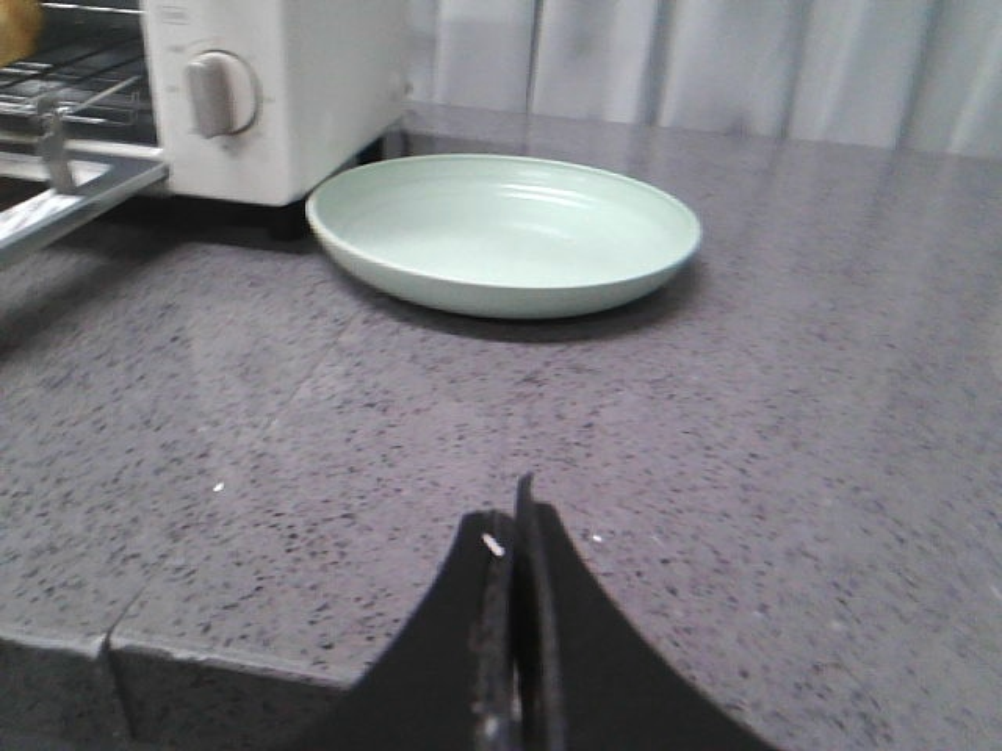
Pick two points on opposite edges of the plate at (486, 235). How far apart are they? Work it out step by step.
True span ≈ 17.7 cm
Opposite edges: (310, 224), (693, 249)
Span in the image = √((693 - 310)² + (249 - 224)²) = 384 px
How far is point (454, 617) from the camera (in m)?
0.08
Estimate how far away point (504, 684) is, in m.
0.09
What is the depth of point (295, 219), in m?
0.40
